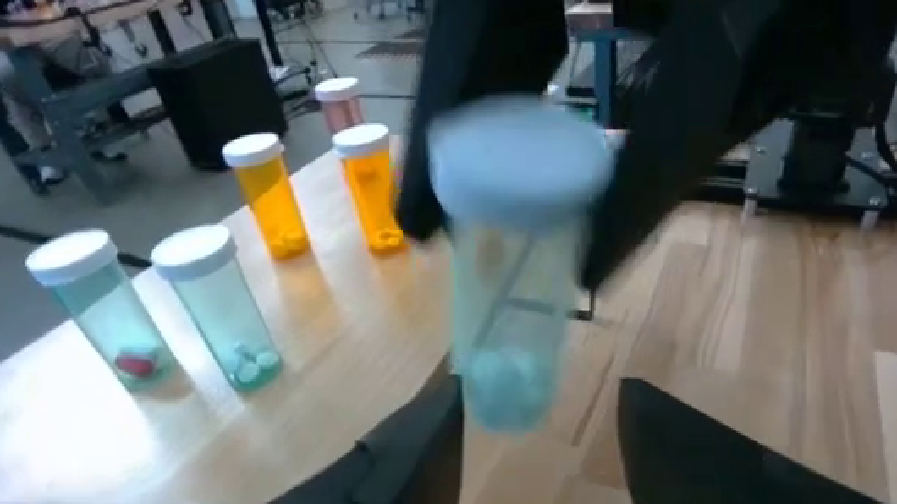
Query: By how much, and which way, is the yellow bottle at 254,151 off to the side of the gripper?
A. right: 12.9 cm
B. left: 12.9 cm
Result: B
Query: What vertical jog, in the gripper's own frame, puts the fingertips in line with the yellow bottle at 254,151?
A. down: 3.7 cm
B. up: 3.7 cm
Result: B
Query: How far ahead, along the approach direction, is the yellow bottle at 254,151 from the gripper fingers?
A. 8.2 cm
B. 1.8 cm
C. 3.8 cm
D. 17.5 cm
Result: D
